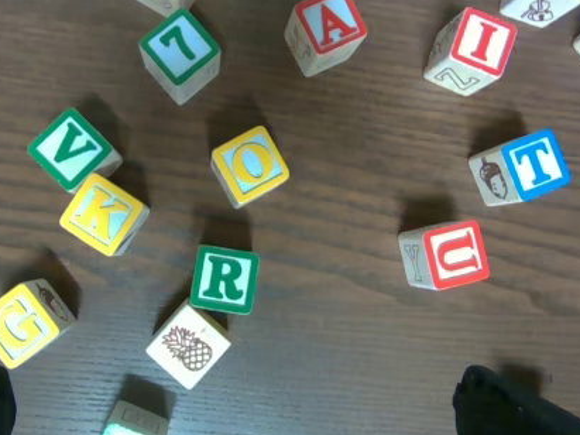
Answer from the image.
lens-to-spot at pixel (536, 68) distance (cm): 29.1
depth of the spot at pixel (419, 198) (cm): 27.2
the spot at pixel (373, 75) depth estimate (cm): 27.2
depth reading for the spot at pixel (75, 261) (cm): 23.3
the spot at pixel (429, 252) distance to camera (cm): 23.9
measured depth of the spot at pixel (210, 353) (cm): 21.4
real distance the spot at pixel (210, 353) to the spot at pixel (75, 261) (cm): 8.9
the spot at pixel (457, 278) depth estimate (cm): 24.0
